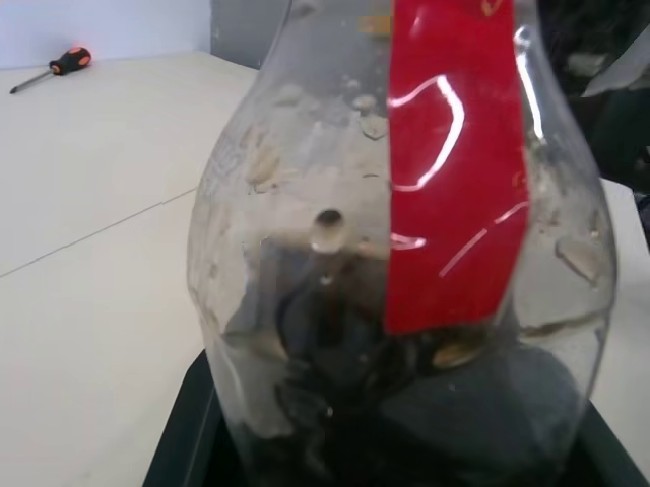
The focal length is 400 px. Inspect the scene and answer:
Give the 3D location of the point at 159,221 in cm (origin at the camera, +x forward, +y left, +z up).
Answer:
(31.3, 13.1, 1.8)

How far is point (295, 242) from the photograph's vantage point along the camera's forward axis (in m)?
0.150

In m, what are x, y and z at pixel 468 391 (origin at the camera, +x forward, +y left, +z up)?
(0.075, -0.027, -0.028)

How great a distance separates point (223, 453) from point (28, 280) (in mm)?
240

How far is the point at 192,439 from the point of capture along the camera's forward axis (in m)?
0.060

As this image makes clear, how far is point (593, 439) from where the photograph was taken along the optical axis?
0.234 ft

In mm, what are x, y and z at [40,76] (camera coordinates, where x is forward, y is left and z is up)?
(519, 378, 223)

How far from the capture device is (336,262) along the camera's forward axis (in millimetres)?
131

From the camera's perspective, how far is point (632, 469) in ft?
0.226

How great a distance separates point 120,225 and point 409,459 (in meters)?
0.292

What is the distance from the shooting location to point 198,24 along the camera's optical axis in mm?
774

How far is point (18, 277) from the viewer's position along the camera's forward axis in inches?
9.41

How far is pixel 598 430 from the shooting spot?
0.240 feet

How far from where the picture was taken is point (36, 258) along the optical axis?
25.5 centimetres
